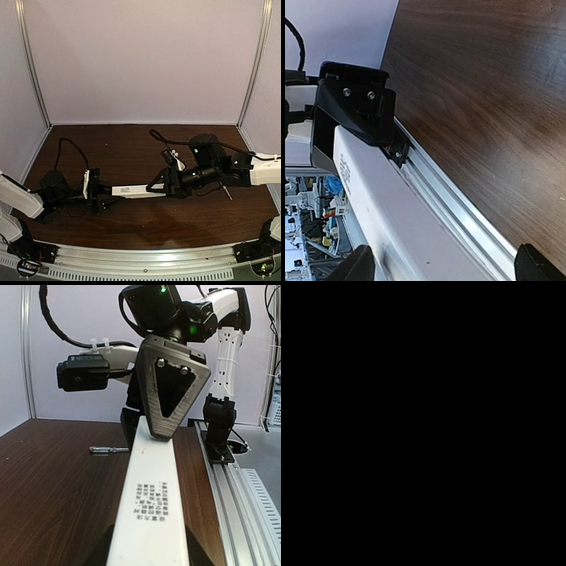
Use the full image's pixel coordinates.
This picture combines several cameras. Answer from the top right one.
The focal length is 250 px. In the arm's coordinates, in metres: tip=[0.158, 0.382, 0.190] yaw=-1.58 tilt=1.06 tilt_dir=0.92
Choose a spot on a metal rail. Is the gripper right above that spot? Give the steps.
Metal rail: pixel (451, 201)
Spot straight below the gripper: (444, 259)
Error right in the picture ≈ -0.220 m, after correcting for the viewing angle (in raw pixels, the point is right of the landing spot)
Error up in the picture ≈ -0.022 m, after correcting for the viewing angle (in raw pixels, the point is above the landing spot)
Picture right, in the arm's axes = (cos(yaw), sin(yaw)) = (cos(-1.58), sin(-1.58)) = (-0.009, -1.000)
Picture up, in the arm's axes = (-sin(yaw), cos(yaw)) = (1.000, -0.009)
Move = error right × picture right + error up × picture up = -0.220 × (-0.009, -1.000) + (-0.022) × (1.000, -0.009) = (-0.020, 0.220) m
Target = tip + move = (0.158, 0.382) + (-0.020, 0.220) = (0.138, 0.602) m
Distance to move = √((-0.020)² + 0.220²) = 0.221 m
Lined up (within 0.02 m)? 0.221 ≥ 0.02, so no
